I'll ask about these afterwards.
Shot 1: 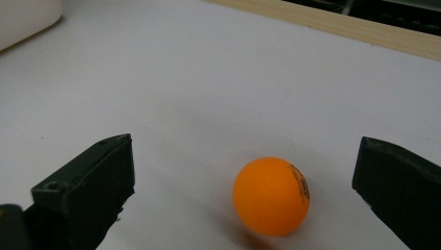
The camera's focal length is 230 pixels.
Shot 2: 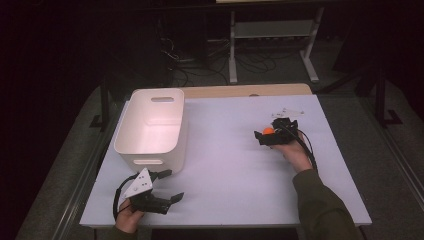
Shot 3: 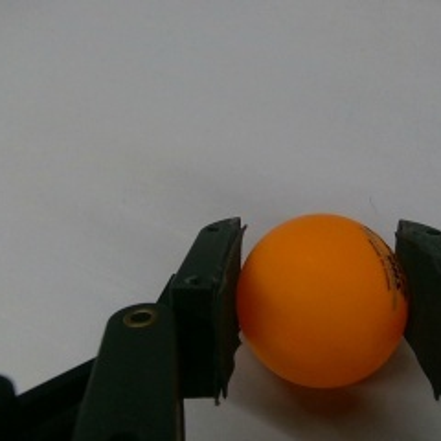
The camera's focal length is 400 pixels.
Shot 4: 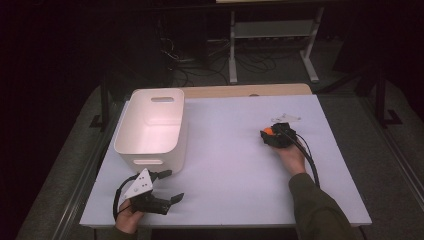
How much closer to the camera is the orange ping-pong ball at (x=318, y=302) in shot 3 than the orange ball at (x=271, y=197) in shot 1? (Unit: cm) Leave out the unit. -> 3.8
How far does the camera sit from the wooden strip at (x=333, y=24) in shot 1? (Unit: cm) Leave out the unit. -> 25.3
